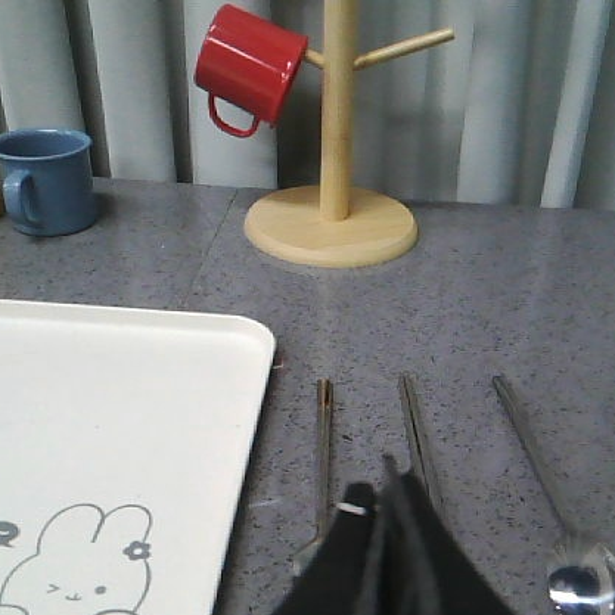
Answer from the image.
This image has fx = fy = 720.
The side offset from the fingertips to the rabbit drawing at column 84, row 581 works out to 5.0 inches to the left.
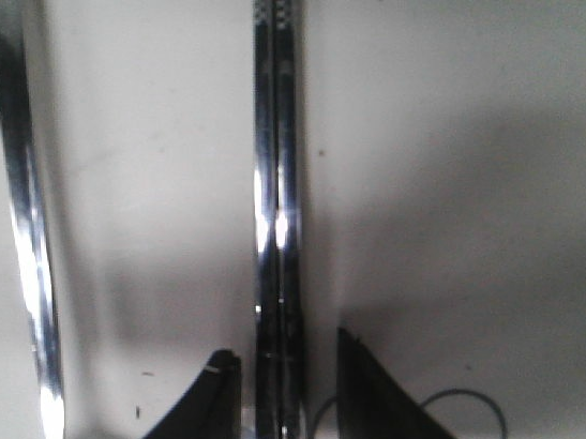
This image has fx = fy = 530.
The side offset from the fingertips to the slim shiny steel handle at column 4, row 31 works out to 2.3 inches to the left.
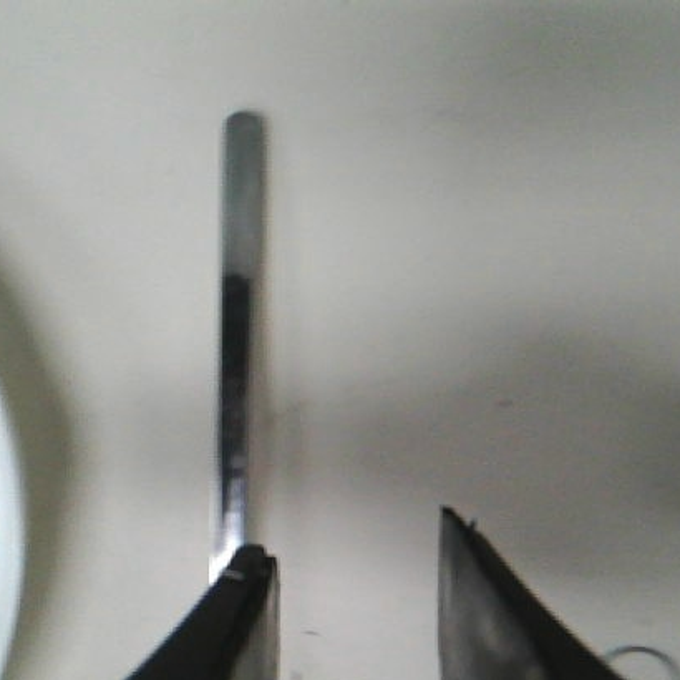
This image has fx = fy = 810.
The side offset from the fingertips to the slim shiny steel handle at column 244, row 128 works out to 1.1 inches to the left.
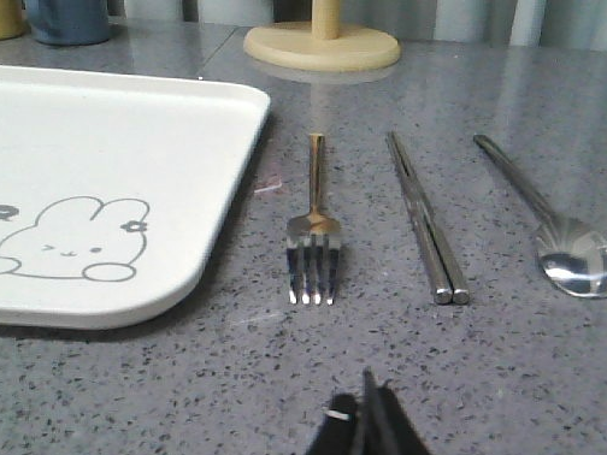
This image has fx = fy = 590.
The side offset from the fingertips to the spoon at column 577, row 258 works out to 3.7 inches to the right.
